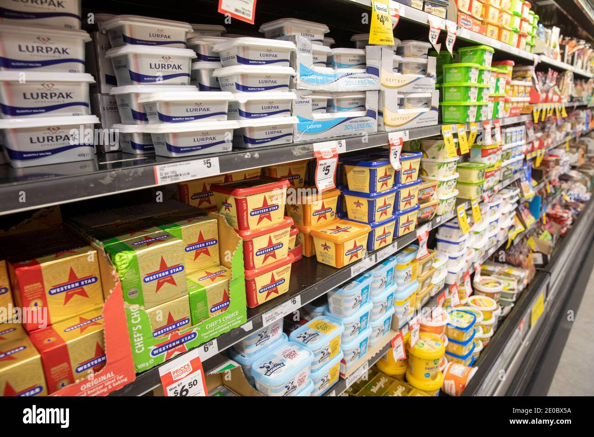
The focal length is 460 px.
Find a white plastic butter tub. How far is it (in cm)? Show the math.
Pixel: (186, 106)
Opposite edges: (144, 108), (227, 105)
Size in the image = √((227 − 144)² + (108 − 105)²) = 83 px
Actual size ≈ 11.9 cm
Distance from the camera = focal length × actual size ÷ size in the image = 460 × 11.9 ÷ 83 = 66.0 cm
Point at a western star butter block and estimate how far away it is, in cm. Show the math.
Pixel: (55, 285)
Opposite edges: (13, 294), (98, 273)
Size in the image = √((98 − 13)² + (294 − 273)²) = 88 px
Actual size ≈ 11.6 cm
Distance from the camera = focal length × actual size ÷ size in the image = 460 × 11.6 ÷ 88 = 60.6 cm
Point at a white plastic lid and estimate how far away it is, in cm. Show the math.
Pixel: (187, 96)
Opposite edges: (138, 98), (232, 96)
Size in the image = √((232 − 138)² + (98 − 96)²) = 94 px
Actual size ≈ 13.2 cm
Distance from the camera = focal length × actual size ÷ size in the image = 460 × 13.2 ÷ 94 = 64.6 cm
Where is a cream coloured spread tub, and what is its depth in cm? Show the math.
Pixel: (145, 31)
Opposite edges: (99, 27), (187, 34)
Size in the image = √((187 − 99)² + (34 − 27)²) = 88 px
Actual size ≈ 12.8 cm
Distance from the camera = focal length × actual size ÷ size in the image = 460 × 12.8 ÷ 88 = 66.9 cm
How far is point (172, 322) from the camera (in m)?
0.664
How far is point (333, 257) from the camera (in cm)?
97.9
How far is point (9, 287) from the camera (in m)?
0.589
